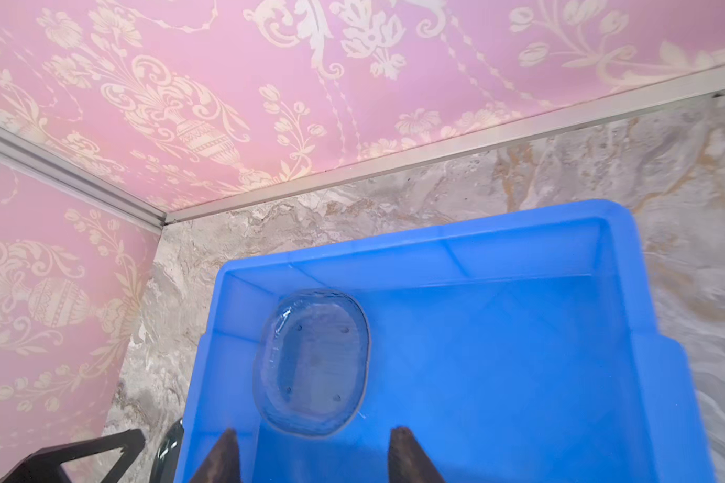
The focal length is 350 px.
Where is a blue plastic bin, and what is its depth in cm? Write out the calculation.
Pixel: (536, 382)
Edges: (189, 393), (692, 383)
Apparent size = √((692 - 189)² + (393 - 383)²) = 503 px
Real size ≈ 37.1 cm
Distance = focal length · real size / apparent size = 350 · 37.1 / 503 = 25.8 cm
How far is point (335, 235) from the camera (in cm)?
45.3
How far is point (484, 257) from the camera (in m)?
0.28
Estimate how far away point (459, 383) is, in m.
0.30
